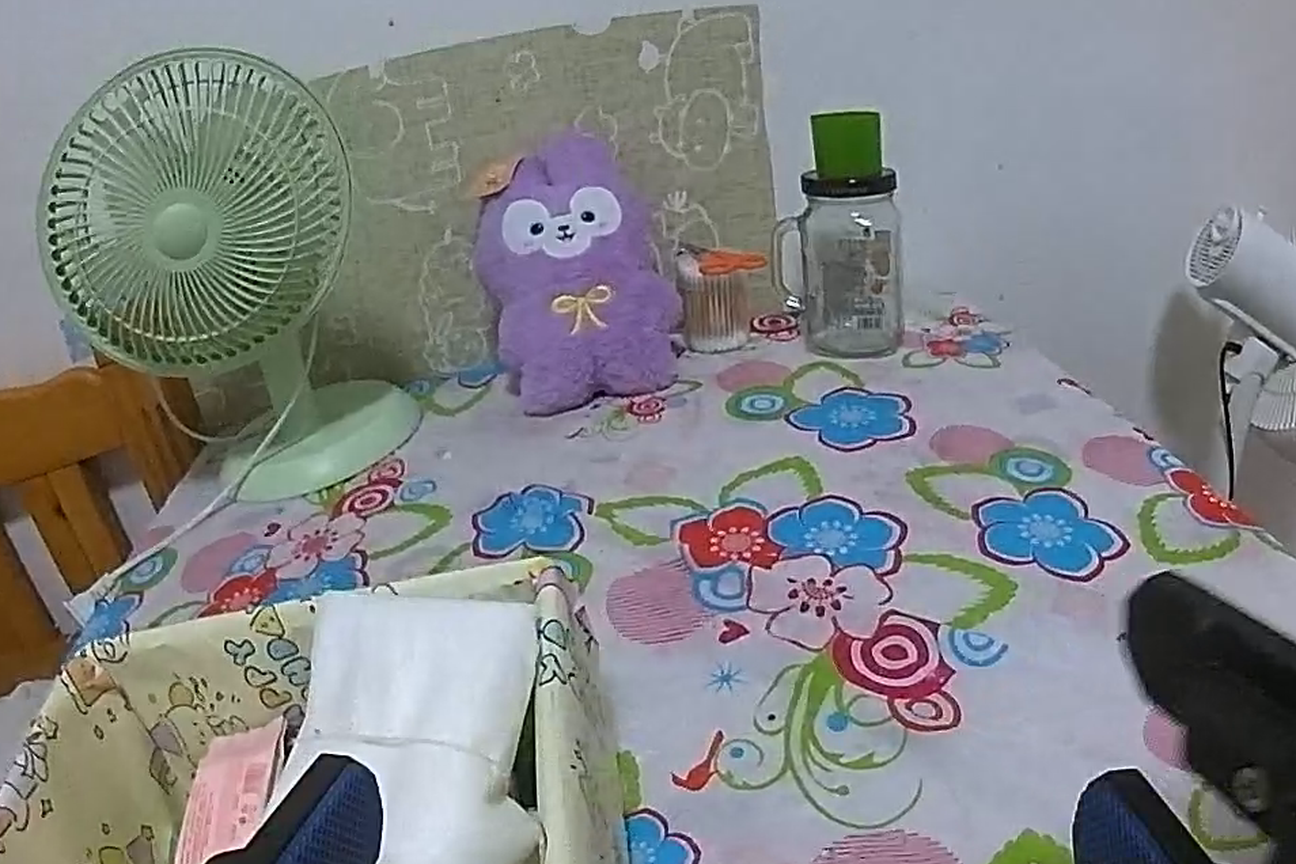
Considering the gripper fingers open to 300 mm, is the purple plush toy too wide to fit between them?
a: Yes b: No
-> b: No
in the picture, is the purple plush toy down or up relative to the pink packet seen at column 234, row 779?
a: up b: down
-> a: up
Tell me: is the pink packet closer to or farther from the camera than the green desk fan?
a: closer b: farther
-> a: closer
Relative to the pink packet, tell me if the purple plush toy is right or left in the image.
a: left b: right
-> b: right
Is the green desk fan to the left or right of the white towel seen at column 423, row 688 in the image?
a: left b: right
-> a: left
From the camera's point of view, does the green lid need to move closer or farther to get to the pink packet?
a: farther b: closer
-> b: closer
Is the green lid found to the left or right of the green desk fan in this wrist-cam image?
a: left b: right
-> b: right
